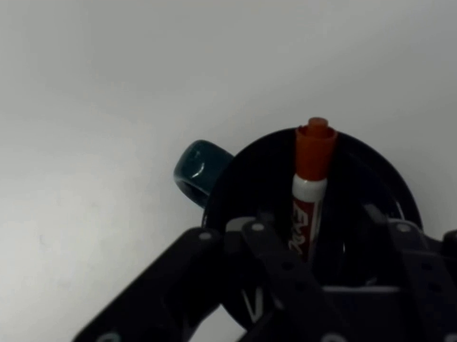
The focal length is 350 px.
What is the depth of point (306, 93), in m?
0.282
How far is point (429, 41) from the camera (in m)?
0.302
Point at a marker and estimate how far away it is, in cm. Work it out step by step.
Position in the image: (316, 136)
Opposite edges: (292, 185), (325, 191)
Size in the image = sqrt((325 - 292)**2 + (191 - 185)**2) = 34 px
Real size ~ 1.6 cm
Depth = focal length * real size / size in the image = 350 * 1.6 / 34 = 16.5 cm
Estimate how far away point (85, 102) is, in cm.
27.1
